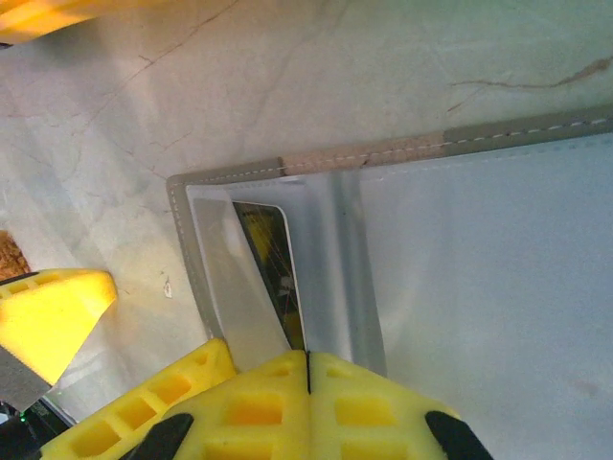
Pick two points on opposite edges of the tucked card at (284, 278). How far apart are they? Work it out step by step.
Physical span ≈ 4.0 cm
Edge pixels: (256, 203), (302, 324)
Span in the image = √((302 - 256)² + (324 - 203)²) = 129 px
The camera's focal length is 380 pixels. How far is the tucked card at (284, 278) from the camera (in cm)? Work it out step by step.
Depth = focal length × physical span / span in the image = 380 × 4.0 / 129 = 11.8 cm
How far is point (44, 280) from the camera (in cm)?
18.7
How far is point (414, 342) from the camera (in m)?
0.099
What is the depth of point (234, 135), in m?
0.117
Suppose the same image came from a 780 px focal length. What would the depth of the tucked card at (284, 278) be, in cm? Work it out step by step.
Depth = focal length × physical span / span in the image = 780 × 4.0 / 129 = 24.2 cm
